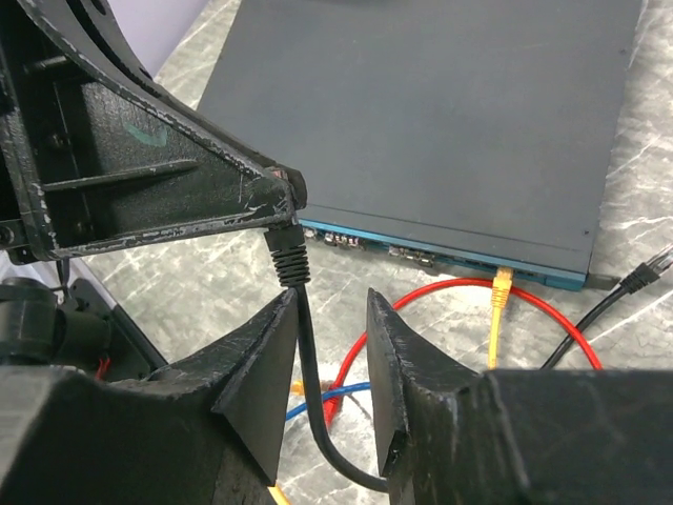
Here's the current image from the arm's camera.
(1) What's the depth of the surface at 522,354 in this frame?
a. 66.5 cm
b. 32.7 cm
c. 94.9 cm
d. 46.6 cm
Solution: b
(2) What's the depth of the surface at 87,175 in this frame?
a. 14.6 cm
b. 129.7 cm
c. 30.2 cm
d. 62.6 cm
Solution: a
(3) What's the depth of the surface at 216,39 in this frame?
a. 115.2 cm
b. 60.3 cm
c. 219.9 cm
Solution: b
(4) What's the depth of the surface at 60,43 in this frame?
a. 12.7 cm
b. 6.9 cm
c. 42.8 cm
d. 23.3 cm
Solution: a
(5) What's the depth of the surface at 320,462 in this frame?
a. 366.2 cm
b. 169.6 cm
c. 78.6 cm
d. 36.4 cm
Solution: d
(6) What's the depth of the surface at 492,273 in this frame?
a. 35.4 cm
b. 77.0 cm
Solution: a
